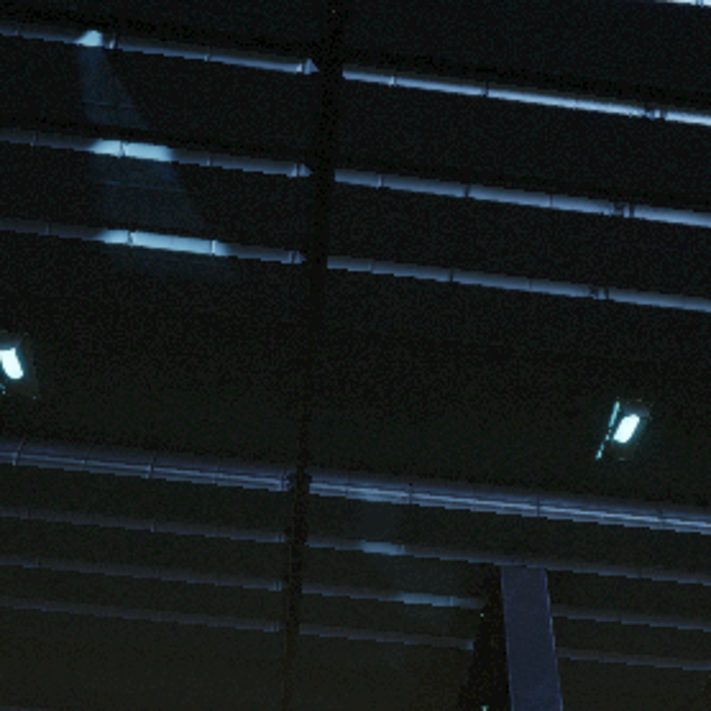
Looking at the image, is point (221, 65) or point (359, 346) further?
point (359, 346)

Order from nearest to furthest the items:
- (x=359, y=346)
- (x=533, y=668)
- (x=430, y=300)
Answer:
(x=430, y=300), (x=359, y=346), (x=533, y=668)

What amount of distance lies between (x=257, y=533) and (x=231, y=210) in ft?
15.0

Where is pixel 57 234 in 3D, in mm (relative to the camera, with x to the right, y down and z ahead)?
(-2729, -1162, 7705)

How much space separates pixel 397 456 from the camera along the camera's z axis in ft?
31.4

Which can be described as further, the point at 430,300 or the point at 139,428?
the point at 139,428

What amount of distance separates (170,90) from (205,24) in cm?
67

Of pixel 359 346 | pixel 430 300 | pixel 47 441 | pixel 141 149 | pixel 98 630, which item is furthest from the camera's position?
pixel 98 630

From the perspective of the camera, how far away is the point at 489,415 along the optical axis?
904 cm

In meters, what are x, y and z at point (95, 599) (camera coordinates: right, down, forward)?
(-3.34, 3.11, 11.39)

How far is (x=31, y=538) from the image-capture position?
10645 mm

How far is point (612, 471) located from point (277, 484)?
387 centimetres

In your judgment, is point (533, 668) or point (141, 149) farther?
point (533, 668)

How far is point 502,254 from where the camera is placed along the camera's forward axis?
24.4ft

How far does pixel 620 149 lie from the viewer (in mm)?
6651

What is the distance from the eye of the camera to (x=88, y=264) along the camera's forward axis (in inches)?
310

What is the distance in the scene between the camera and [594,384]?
8636mm

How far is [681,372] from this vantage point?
27.7ft

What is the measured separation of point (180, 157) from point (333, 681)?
8665 millimetres

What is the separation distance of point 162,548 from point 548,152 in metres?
6.88

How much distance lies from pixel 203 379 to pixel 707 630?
7382mm

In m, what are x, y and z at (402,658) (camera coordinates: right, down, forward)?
(0.70, 4.11, 11.82)

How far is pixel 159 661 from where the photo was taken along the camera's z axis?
12653mm
